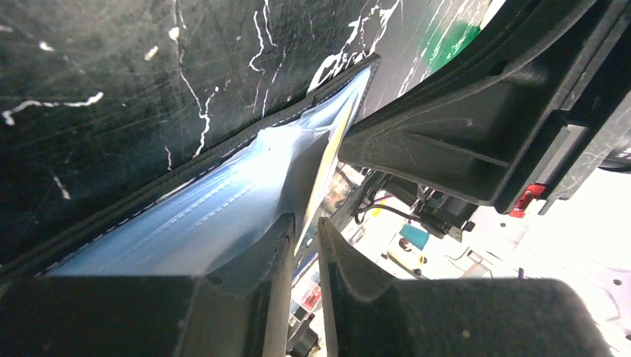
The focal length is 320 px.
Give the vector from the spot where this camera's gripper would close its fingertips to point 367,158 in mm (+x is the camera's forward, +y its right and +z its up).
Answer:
(20, 33, 30)

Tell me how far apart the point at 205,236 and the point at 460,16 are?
10.83 inches

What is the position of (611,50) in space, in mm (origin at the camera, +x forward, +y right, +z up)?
(121, 114, 50)

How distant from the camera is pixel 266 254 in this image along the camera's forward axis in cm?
9.4

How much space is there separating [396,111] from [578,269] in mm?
374

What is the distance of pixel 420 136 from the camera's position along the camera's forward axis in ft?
0.511

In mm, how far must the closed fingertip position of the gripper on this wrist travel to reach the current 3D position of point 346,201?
222

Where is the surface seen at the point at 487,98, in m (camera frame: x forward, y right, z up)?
(0.141, 0.079, 0.037)

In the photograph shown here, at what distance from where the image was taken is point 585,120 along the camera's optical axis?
0.127 meters

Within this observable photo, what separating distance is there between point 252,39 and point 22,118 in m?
0.047

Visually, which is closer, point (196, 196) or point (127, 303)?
point (127, 303)

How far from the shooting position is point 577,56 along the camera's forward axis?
0.116m

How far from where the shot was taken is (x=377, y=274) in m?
0.078

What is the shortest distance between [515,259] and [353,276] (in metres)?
0.424

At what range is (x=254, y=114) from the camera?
9.4cm

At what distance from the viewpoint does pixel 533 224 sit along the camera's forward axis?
398 millimetres

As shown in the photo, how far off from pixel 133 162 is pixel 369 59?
0.378ft

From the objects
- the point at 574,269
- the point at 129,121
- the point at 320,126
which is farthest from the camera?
the point at 574,269

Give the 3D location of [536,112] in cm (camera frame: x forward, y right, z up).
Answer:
(13.2, 9.4, 2.9)

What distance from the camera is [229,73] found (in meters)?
0.075

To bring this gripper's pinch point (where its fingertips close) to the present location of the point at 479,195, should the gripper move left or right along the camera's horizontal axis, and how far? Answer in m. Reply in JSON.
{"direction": "right", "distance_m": 0.086}

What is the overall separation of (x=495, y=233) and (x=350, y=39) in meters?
0.397

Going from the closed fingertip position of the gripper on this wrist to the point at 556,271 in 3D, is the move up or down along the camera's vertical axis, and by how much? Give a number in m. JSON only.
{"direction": "down", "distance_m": 0.091}

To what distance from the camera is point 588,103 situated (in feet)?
0.417

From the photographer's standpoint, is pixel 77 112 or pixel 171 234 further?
pixel 171 234

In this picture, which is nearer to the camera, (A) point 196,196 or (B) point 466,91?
(A) point 196,196

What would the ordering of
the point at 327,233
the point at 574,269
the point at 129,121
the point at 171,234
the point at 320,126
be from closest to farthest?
the point at 129,121 < the point at 171,234 < the point at 327,233 < the point at 320,126 < the point at 574,269
